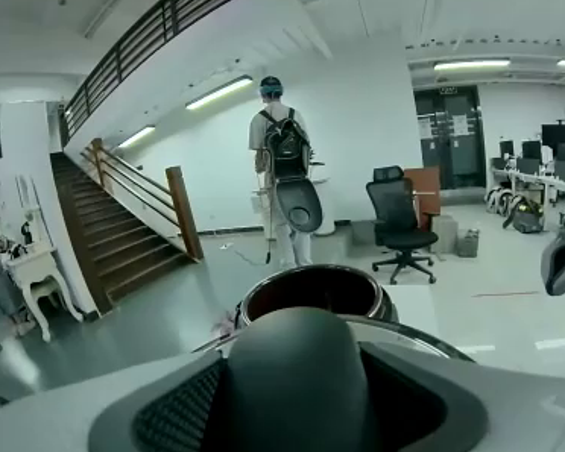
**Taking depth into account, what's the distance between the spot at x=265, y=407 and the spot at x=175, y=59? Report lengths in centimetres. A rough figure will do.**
Around 361 cm, point to point.

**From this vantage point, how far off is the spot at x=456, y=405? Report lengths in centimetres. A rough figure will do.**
5 cm from the camera.

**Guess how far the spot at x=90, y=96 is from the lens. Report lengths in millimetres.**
About 3463 mm from the camera.

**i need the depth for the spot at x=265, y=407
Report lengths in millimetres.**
The camera is 77 mm from the spot at x=265, y=407.

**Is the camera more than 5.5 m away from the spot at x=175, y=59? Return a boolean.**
false

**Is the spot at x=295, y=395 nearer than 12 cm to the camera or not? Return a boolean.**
true

